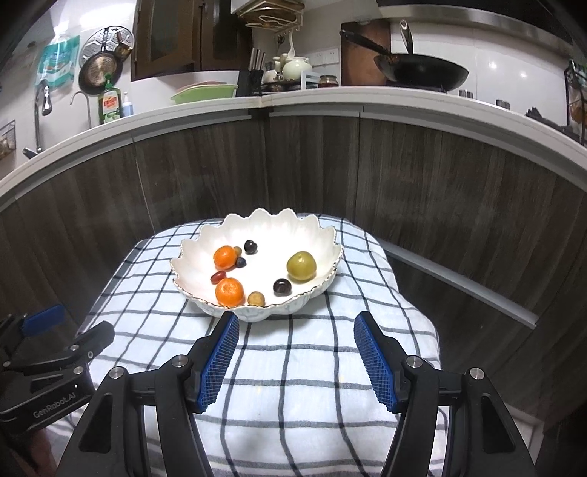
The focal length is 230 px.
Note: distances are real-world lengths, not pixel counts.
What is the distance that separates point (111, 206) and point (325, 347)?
62.4 centimetres

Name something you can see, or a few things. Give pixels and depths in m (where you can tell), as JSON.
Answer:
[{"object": "blue-and-white checked cloth", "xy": [293, 389], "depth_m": 0.222}, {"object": "green round fruit", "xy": [301, 266], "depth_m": 0.361}, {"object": "red label", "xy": [111, 106]}, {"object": "white scalloped ceramic bowl", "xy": [203, 294]}]

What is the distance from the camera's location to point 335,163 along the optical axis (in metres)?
0.600

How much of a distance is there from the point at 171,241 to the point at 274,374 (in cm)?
42.8

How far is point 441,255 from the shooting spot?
1.537 feet

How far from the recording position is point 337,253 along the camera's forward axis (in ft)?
1.146

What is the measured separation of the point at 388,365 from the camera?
7.1cm

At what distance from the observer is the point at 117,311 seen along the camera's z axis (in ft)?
1.042

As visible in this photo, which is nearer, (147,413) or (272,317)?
(147,413)

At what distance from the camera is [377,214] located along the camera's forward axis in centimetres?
56.8

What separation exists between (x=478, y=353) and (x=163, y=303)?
2.515 feet

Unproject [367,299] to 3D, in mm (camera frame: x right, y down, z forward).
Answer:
(112, 92, 334)

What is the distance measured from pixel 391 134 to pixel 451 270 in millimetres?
346

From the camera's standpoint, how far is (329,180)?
640 millimetres

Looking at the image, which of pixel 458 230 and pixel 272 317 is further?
pixel 458 230

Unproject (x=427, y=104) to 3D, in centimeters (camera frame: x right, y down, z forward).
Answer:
(25.8, -26.6, 34.4)

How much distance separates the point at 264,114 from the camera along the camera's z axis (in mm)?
719

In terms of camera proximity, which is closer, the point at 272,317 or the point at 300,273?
the point at 272,317
